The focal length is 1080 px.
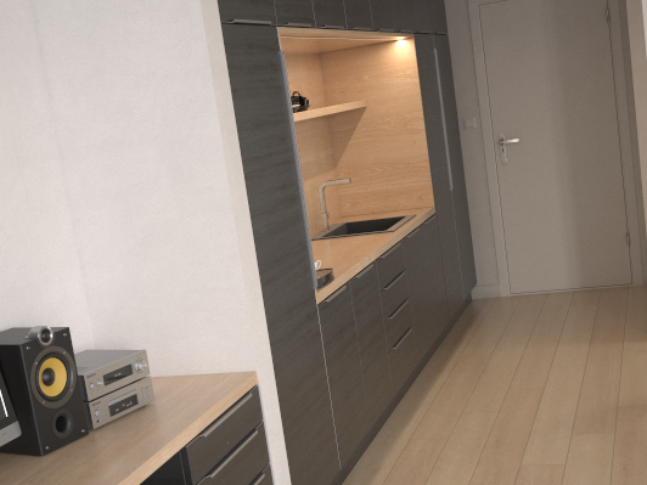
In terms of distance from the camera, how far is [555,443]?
472 centimetres

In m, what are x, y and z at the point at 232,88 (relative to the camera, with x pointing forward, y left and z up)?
(3.64, 0.31, 0.52)

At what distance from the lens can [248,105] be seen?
149 inches

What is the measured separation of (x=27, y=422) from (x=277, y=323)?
3.75 feet

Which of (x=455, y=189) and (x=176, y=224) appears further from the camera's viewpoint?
(x=455, y=189)

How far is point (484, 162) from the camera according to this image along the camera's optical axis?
7.86 m

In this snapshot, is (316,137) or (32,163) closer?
(32,163)

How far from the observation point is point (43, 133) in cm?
358

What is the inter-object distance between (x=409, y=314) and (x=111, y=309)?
2438 mm

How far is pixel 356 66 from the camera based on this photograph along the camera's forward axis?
6752 millimetres

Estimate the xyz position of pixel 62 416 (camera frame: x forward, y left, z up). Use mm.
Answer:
(3015, 746, -497)

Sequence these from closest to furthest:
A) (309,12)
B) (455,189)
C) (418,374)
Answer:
(309,12)
(418,374)
(455,189)

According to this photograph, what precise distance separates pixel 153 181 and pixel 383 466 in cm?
183

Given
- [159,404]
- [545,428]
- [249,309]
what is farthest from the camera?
[545,428]

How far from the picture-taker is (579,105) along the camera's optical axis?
7.63m

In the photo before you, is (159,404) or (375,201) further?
(375,201)

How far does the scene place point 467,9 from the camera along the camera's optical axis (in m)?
7.73

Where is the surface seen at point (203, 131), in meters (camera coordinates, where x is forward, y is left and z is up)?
(3.51, 0.39, 0.36)

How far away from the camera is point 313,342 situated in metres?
4.20

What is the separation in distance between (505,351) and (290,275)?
2699 millimetres

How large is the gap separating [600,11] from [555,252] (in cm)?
165

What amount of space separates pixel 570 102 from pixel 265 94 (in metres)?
4.16

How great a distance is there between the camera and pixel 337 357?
4494 millimetres
